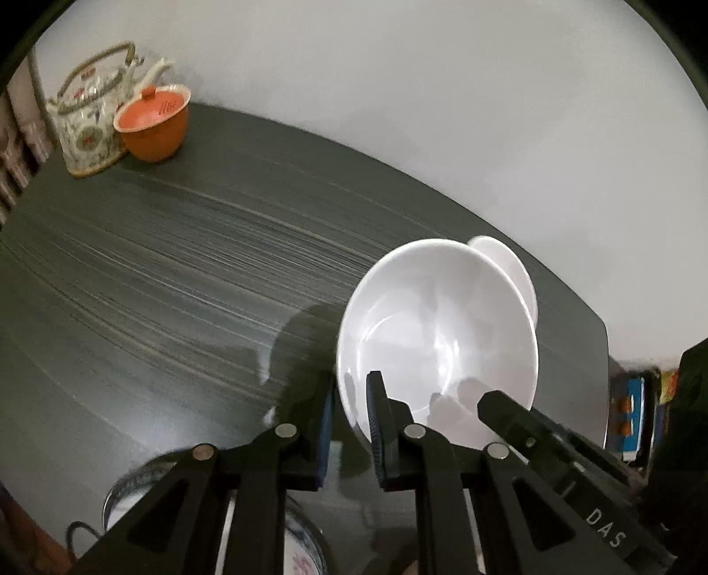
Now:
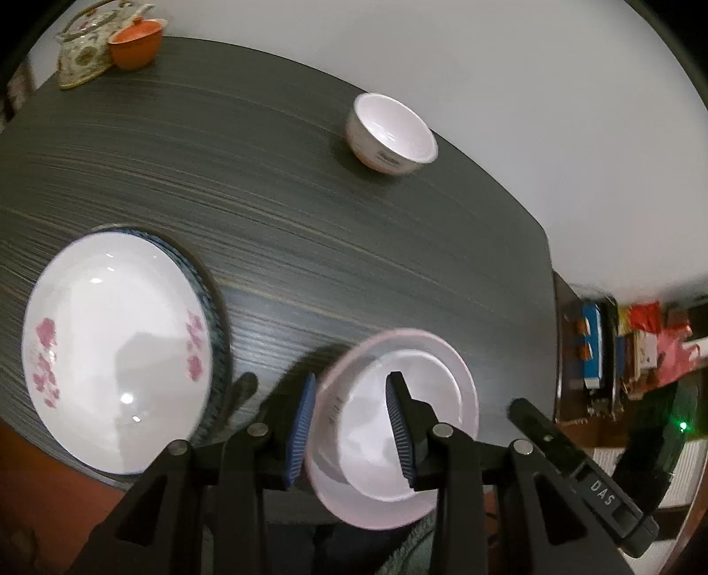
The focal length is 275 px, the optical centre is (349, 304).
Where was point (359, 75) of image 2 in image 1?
[450, 186]
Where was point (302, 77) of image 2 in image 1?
[386, 193]
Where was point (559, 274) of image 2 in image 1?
[611, 356]
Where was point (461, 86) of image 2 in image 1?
[561, 206]
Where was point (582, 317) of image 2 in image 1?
[628, 395]
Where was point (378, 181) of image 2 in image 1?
hidden
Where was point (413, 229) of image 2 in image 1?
hidden
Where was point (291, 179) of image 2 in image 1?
hidden
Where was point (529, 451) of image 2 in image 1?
on the gripper
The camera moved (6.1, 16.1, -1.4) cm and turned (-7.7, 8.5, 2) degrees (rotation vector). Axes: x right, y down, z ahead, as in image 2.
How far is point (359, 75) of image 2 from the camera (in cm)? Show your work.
Same point in image 1: (450, 186)
Lens distortion: too large to triangulate
Depth by eye: about 31.7 cm
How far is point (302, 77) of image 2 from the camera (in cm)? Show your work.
Same point in image 1: (386, 193)
Lens distortion: too large to triangulate
Depth by eye: about 29.0 cm
